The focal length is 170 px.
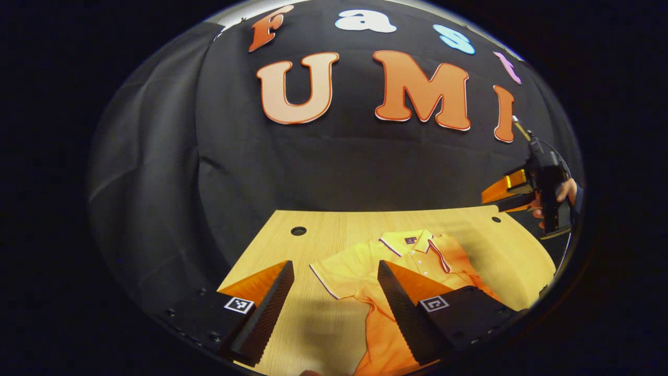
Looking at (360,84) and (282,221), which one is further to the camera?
(282,221)

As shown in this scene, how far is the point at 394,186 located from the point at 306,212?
38.3 centimetres

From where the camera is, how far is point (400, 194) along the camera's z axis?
62.9cm

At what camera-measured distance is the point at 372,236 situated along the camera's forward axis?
53.0cm

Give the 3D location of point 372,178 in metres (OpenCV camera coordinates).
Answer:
(0.145, -0.057, 0.604)

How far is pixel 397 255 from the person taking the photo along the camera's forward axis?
42.0 centimetres

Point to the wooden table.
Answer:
(313, 324)

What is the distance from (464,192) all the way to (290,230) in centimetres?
77.5

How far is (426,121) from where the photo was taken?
1.570 feet

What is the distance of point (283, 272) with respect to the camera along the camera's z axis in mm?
124

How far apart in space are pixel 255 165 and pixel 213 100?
38.7cm

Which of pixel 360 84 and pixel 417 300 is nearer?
pixel 417 300

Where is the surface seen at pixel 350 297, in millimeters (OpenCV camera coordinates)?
(39, 266, 300)

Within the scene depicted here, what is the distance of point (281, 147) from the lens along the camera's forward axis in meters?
0.57

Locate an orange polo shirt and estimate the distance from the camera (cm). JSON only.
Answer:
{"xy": [365, 271], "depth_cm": 37.6}

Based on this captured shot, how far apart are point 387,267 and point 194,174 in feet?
2.52

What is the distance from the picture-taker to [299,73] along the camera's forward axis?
0.43 meters

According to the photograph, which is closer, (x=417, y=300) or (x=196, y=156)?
(x=417, y=300)

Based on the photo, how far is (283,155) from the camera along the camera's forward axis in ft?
1.91
